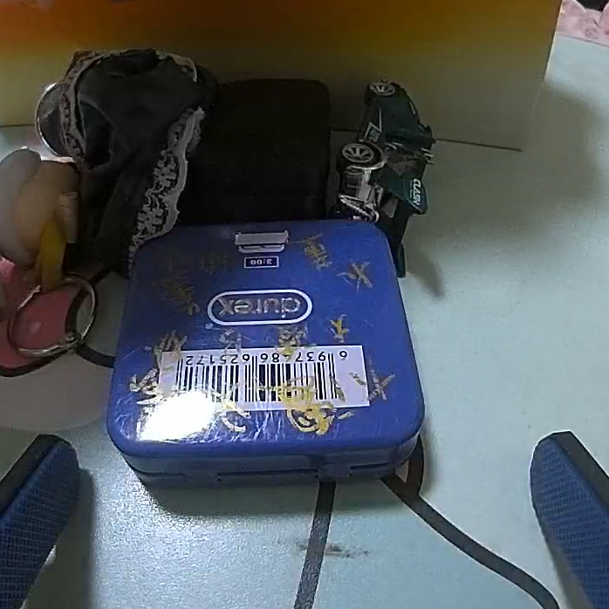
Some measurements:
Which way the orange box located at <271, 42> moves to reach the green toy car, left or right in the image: right.
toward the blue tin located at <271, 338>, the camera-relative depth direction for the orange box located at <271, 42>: closer
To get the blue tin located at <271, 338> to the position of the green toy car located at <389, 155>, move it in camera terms 3.1cm to the right, 4.9cm up and 3.8cm forward.
